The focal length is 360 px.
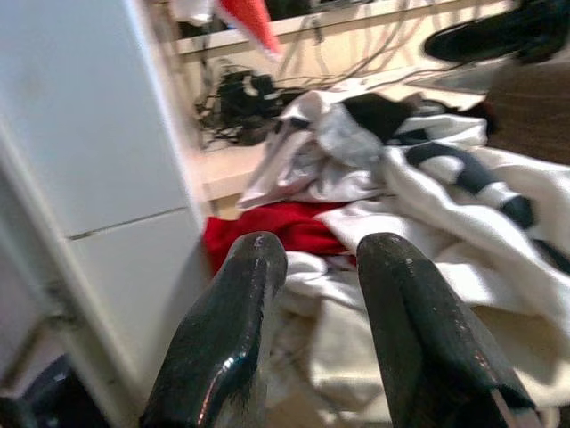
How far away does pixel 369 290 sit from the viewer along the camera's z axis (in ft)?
0.313

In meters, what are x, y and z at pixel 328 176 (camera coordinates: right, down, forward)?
(0.039, -0.035, 0.327)

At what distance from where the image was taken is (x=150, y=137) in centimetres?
32.4

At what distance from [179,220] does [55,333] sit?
0.552ft

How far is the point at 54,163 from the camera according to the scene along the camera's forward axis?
1.020 ft

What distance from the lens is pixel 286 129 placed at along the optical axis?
378 millimetres

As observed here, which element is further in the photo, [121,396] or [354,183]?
[121,396]

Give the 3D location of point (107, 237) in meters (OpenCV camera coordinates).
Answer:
(-0.170, 0.021, 0.344)

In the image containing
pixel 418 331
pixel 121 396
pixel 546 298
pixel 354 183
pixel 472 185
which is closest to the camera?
pixel 418 331

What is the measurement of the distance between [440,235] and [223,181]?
1.314 feet

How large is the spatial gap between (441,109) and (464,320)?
300 mm

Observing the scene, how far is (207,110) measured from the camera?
80.0 centimetres

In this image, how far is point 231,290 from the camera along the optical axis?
2.72 inches

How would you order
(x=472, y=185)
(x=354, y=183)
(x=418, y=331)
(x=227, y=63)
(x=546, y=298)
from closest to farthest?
(x=418, y=331) → (x=546, y=298) → (x=472, y=185) → (x=354, y=183) → (x=227, y=63)

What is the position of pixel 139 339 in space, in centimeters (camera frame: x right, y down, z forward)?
(-15.8, 13.4, 39.0)

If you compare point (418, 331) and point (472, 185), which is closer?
point (418, 331)

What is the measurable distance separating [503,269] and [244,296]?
20.6 centimetres

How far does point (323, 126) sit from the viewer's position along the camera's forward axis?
338 mm

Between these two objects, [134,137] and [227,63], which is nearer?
[134,137]

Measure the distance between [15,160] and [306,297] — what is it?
266 millimetres

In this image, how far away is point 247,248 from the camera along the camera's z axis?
87 millimetres

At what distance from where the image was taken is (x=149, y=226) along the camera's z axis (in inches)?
13.80

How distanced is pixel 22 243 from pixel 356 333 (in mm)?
301
